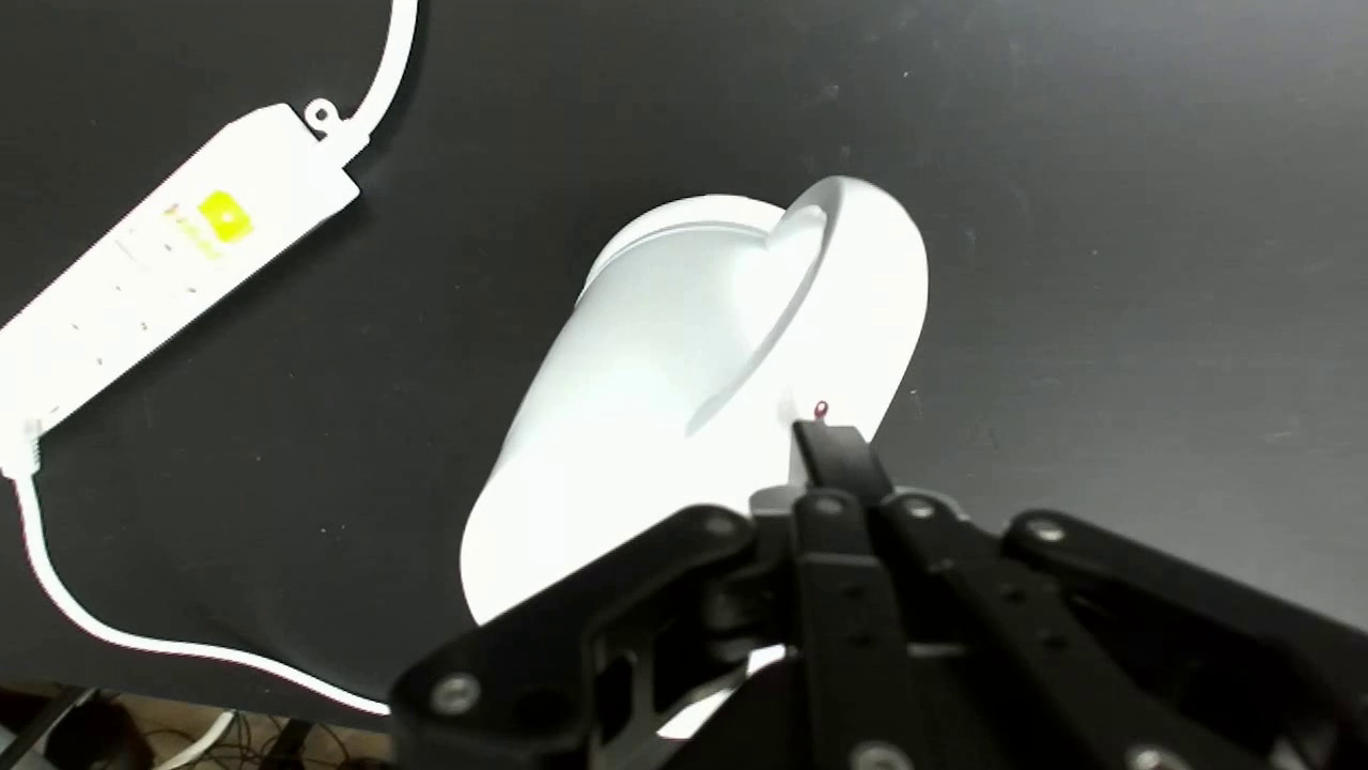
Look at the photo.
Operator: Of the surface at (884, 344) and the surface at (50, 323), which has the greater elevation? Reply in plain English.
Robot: The surface at (884, 344) is higher.
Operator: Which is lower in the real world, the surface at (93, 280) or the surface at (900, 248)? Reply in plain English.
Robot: The surface at (93, 280) is lower.
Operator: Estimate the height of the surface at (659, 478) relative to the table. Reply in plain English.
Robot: Its height is 18.5 cm.
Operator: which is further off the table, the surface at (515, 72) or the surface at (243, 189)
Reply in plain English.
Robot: It's the surface at (243, 189).
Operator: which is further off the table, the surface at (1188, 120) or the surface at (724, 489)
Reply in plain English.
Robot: It's the surface at (724, 489).
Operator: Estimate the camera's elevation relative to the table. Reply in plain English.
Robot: It's 33.6 cm up.
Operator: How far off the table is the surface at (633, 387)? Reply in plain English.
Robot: Its height is 15.5 cm.
